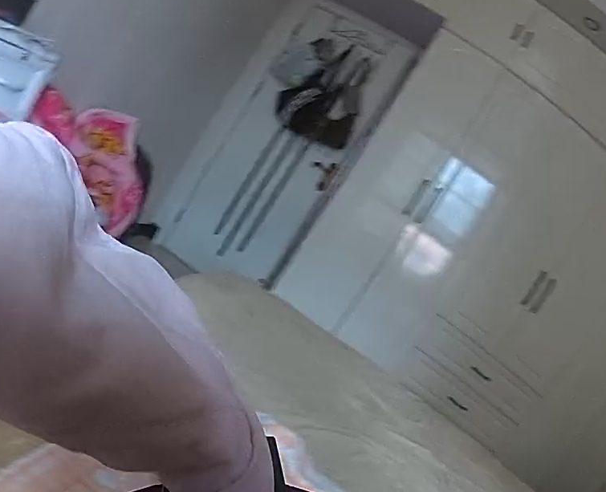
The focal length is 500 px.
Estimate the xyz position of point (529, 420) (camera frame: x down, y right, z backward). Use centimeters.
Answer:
(90.9, 131.7, -246.9)

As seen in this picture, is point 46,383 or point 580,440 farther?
point 580,440

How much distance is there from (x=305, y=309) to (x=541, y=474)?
1.724 meters

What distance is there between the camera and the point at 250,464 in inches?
2.90

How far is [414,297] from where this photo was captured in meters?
2.559

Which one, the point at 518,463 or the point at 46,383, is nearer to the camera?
the point at 46,383

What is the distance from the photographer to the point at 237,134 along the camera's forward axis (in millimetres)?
3245

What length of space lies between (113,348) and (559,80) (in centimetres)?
295.7

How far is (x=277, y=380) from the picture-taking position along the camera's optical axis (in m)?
0.979

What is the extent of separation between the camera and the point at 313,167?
311.0 cm

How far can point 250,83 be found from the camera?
3.217 meters

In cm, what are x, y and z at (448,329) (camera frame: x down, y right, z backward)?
(41.7, 78.3, -253.7)

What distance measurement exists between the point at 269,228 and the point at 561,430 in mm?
2188

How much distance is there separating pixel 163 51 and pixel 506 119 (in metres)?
1.782

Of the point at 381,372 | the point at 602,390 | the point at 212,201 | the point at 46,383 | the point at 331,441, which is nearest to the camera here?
the point at 46,383

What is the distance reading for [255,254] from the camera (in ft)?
10.453

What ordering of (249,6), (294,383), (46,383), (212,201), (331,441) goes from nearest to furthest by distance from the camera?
1. (46,383)
2. (331,441)
3. (294,383)
4. (249,6)
5. (212,201)

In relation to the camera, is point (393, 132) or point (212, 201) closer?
point (393, 132)

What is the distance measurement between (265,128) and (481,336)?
1857 millimetres

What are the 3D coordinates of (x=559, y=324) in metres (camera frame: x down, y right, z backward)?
(0.364, 1.431, -2.445)

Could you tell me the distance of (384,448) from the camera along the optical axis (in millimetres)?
1015

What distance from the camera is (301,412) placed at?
90.5cm

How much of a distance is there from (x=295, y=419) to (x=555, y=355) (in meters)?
2.152
